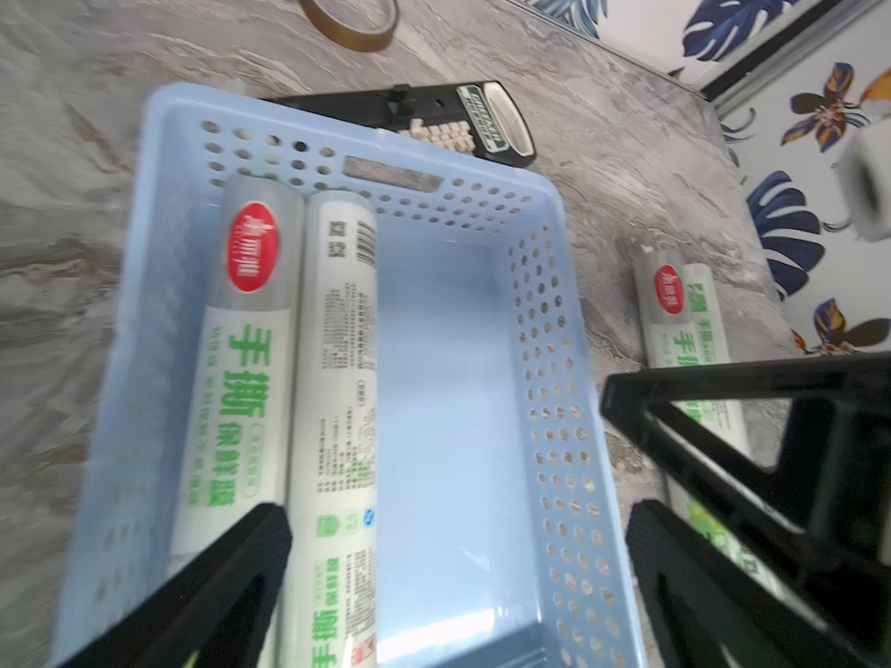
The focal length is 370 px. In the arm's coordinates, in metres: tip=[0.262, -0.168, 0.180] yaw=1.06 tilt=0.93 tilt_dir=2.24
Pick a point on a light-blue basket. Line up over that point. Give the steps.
Light-blue basket: pixel (503, 555)
Going straight down, the gripper lands at: (349, 497)
Gap right in the image ≈ 0.122 m
Gap up in the image ≈ -0.042 m
Image right, in the arm's axes = (cos(yaw), sin(yaw)) = (cos(1.06), sin(1.06)) = (0.489, 0.872)
Image up, in the arm's axes = (-sin(yaw), cos(yaw)) = (-0.872, 0.489)
Move = gap right · image right + gap up · image up = 0.122 · (0.489, 0.872) + (-0.042) · (-0.872, 0.489) = (0.096, 0.086) m
Goal = tip + move = (0.262, -0.168) + (0.096, 0.086) = (0.358, -0.082) m
Length of the move = √(0.096² + 0.086²) = 0.129 m
Lined up before moving (within 0.02 m)? 0.129 ≥ 0.02, so no
